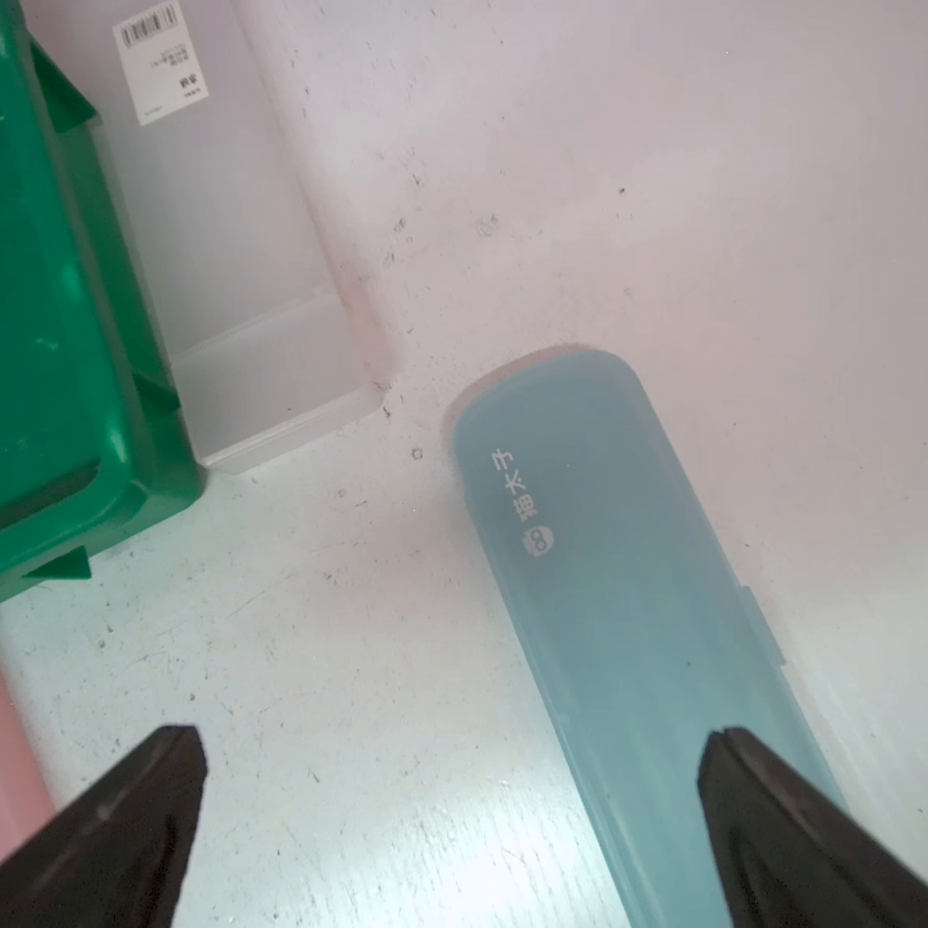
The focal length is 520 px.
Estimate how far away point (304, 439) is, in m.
0.215
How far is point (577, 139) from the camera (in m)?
0.240
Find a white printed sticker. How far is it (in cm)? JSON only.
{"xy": [158, 56], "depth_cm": 24.8}
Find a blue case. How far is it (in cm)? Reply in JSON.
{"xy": [653, 659], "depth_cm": 18.3}
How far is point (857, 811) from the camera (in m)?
0.180
